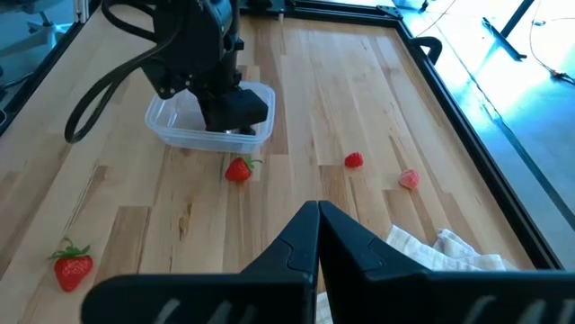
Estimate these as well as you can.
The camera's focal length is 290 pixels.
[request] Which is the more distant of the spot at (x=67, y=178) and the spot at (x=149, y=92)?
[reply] The spot at (x=149, y=92) lies farther out.
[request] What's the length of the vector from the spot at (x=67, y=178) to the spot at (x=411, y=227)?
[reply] Somewhere around 46.9 cm.
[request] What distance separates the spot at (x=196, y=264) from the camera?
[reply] Close to 33.6 cm.
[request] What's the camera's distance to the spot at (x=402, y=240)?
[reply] Close to 38.5 cm.
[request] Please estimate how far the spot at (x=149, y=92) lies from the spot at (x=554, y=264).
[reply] It's about 66.5 cm.
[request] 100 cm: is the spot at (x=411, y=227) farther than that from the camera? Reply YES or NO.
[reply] NO
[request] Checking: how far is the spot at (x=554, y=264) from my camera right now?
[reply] It's about 39.9 cm away.
